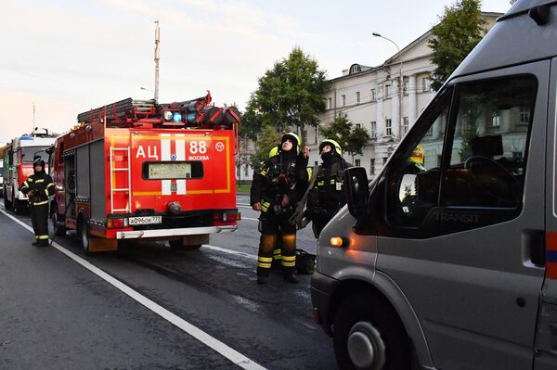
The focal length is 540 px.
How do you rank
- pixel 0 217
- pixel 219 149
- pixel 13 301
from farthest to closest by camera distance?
pixel 0 217, pixel 219 149, pixel 13 301

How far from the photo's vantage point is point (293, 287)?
6.84 m

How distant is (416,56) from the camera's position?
159 feet

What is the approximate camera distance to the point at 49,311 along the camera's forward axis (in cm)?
583

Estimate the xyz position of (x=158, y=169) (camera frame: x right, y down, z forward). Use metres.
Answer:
(-1.99, -0.26, 8.89)

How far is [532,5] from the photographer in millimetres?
2520

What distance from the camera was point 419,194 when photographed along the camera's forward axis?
3.03 m

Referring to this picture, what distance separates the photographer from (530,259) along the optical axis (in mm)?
2377

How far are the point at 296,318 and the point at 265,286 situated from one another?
5.11ft

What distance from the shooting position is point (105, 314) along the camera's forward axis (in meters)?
5.67

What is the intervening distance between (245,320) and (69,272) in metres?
3.95

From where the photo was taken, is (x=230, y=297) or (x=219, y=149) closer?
(x=230, y=297)

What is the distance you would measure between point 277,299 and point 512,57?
4358 mm

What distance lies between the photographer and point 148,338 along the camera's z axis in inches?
190

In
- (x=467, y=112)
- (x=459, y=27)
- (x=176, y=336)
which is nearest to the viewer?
(x=467, y=112)

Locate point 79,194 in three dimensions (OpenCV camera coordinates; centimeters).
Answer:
(-375, 17, 1013)

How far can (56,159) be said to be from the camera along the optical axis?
12039mm

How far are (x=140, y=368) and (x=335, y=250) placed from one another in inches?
70.2

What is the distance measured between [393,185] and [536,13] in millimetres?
1200

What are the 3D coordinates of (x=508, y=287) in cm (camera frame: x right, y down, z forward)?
(105, 47, 245)

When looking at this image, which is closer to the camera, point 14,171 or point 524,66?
point 524,66

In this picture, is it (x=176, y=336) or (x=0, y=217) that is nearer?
(x=176, y=336)

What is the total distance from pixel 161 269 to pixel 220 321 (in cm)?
324
